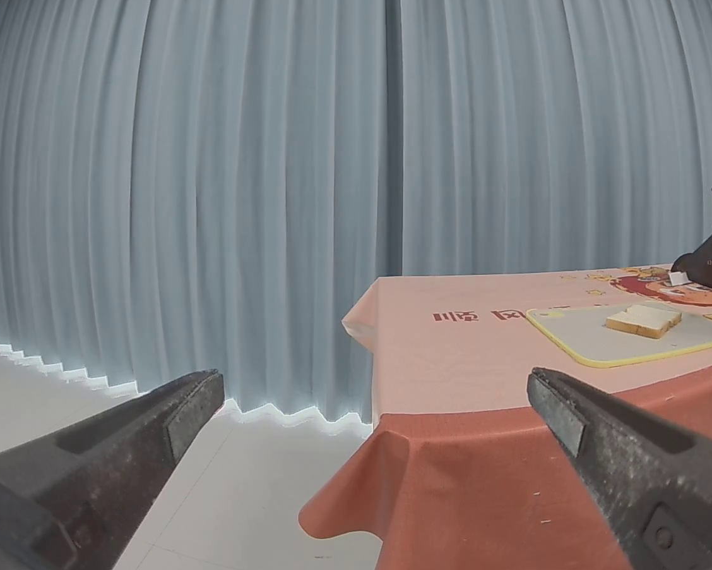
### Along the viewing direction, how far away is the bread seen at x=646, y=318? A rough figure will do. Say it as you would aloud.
three hundred fifty-two millimetres

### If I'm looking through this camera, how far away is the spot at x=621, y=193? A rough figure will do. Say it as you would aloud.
nine hundred ninety-one millimetres

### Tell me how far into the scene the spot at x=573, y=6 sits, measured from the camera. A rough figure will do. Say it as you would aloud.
eight hundred sixty-eight millimetres

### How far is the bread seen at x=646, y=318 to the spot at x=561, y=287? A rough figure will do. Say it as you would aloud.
two hundred seventy millimetres

